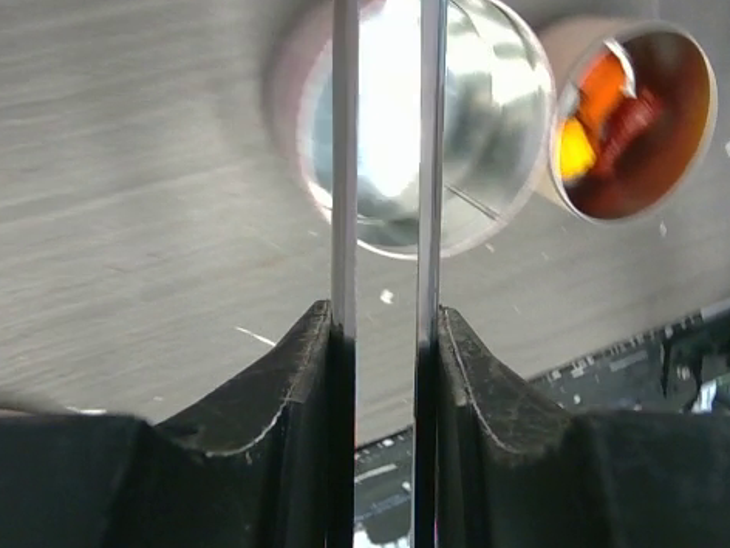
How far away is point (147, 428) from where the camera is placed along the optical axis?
4.2 centimetres

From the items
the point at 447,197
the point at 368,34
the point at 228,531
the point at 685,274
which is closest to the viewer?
the point at 228,531

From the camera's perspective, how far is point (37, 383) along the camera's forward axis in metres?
0.344

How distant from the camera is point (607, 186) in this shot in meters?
0.391

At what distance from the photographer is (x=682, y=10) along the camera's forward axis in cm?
38.8

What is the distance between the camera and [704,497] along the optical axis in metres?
0.032

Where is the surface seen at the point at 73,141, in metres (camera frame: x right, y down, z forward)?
(-0.142, -0.065, 0.298)

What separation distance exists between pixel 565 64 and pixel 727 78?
0.198 metres

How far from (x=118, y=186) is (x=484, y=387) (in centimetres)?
27.2

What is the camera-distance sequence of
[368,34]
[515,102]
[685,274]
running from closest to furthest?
[368,34] < [515,102] < [685,274]

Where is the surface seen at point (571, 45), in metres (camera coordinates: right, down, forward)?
(0.112, -0.123, 0.318)

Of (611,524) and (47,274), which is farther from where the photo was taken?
(47,274)

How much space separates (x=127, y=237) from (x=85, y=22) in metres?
0.108

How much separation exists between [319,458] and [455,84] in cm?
27.8

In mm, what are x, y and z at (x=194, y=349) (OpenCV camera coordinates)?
(-102, 45, 369)

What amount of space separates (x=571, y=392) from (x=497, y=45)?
0.312 meters

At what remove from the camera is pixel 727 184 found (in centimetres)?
47.2

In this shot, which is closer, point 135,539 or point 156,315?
point 135,539

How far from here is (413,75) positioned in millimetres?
329

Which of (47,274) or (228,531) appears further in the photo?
(47,274)

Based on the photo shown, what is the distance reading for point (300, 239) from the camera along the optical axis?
36.3cm

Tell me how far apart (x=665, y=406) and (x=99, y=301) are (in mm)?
495

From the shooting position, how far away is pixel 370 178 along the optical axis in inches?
13.57
